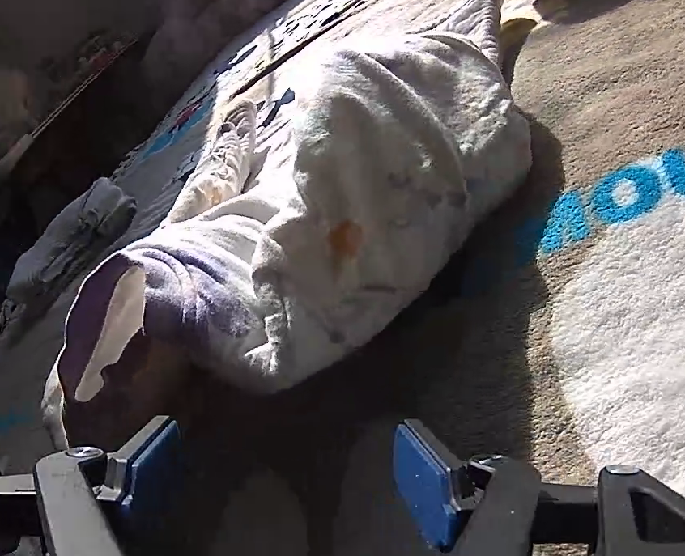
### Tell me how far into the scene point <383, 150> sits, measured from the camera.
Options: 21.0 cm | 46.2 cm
21.0 cm

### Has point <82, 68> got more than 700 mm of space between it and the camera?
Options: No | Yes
Yes

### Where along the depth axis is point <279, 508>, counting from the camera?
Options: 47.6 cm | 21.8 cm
21.8 cm

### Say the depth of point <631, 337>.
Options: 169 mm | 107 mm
169 mm

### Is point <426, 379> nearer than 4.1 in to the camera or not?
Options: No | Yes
No

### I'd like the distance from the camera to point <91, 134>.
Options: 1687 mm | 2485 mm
1687 mm

